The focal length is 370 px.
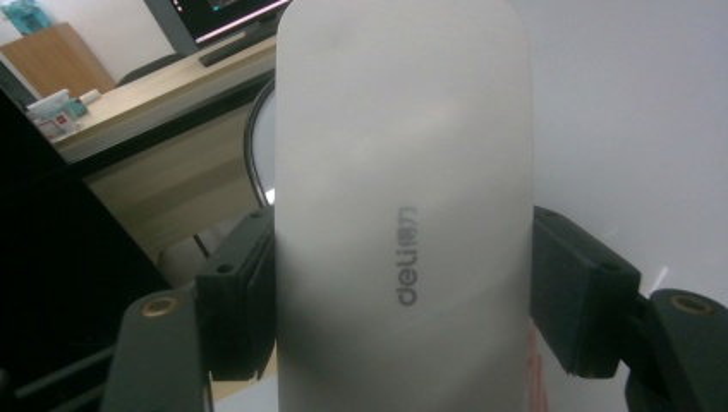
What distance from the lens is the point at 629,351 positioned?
0.226 feet

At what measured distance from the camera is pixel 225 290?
6.9 cm

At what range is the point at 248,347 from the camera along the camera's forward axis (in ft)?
0.237

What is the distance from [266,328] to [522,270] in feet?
0.198

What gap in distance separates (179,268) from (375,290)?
1978 millimetres

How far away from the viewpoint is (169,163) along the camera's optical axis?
126.8 centimetres

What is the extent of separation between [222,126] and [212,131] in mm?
39

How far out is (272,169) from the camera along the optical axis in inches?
4.82

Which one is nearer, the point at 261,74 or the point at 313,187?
the point at 313,187

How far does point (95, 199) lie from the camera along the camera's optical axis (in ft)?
3.099

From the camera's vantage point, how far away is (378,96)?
0.087 m

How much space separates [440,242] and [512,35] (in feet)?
0.176

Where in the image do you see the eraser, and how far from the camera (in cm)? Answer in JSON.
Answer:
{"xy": [399, 206], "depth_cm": 8.6}

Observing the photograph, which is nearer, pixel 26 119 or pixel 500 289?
pixel 500 289

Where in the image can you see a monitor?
(217, 14)

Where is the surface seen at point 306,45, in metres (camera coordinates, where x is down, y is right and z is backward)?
(-0.039, -0.014, -0.089)

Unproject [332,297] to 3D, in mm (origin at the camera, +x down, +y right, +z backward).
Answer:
(21, -7, -86)

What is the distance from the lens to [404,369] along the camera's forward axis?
3.40 inches

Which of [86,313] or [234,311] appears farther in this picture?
[86,313]
